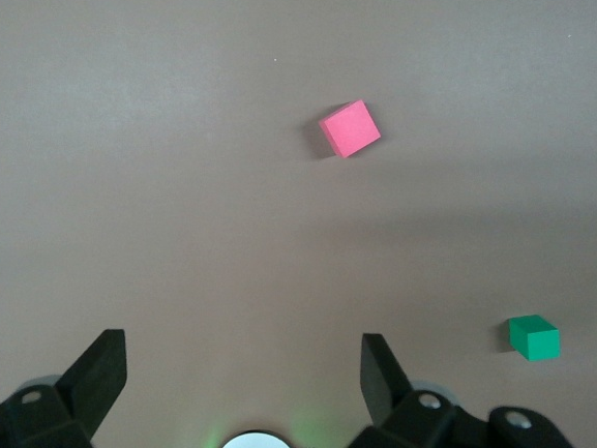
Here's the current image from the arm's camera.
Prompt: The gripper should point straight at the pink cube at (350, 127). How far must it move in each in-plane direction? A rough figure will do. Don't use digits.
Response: right twelve centimetres, then up thirteen centimetres

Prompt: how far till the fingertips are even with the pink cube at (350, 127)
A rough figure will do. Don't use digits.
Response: forty centimetres

